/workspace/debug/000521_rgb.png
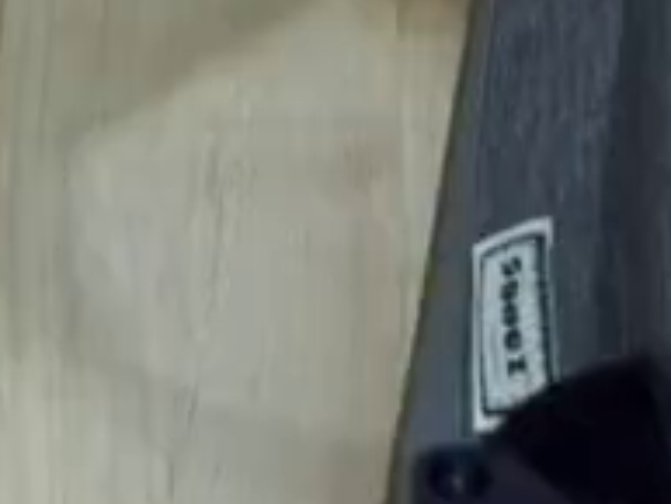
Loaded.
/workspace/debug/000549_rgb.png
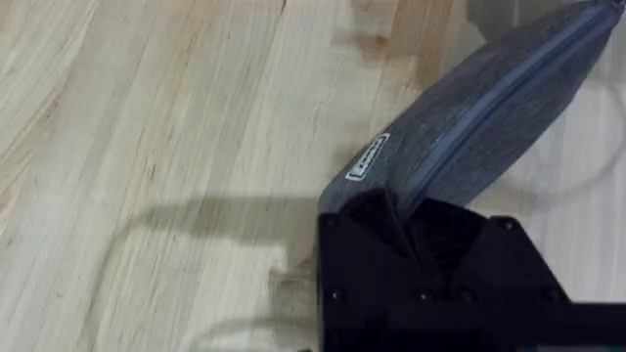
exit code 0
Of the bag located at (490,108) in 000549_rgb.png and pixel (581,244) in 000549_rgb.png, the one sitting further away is pixel (581,244) in 000549_rgb.png.
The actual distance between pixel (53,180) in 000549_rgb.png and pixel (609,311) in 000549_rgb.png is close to 31.1 centimetres.
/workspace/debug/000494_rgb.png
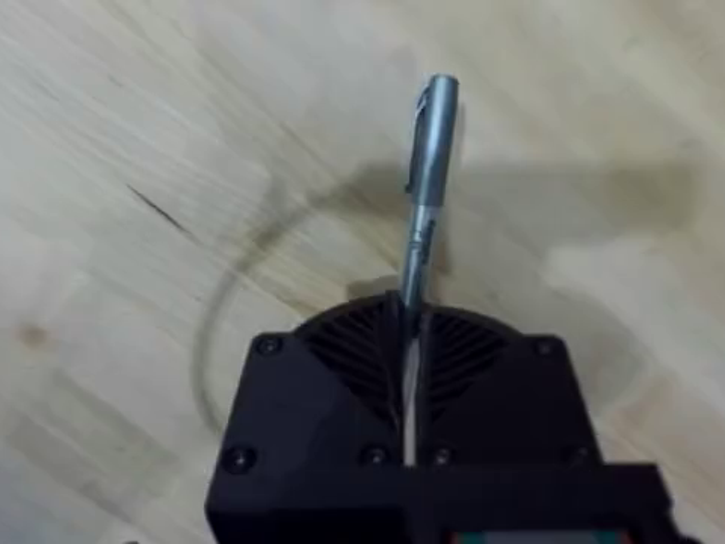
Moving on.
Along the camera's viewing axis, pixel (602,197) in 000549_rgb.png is 28.8 centimetres out.
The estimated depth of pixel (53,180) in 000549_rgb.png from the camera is 25.4 centimetres.
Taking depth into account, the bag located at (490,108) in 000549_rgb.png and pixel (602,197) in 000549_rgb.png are 19.2 centimetres apart.
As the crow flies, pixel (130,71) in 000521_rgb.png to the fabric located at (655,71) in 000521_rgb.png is 14.6 centimetres.
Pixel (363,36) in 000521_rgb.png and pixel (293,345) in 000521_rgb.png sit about 7.9 centimetres from each other.
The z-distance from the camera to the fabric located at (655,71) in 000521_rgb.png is 18.4 centimetres.
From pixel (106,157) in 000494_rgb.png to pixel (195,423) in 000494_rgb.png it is 13.1 centimetres.
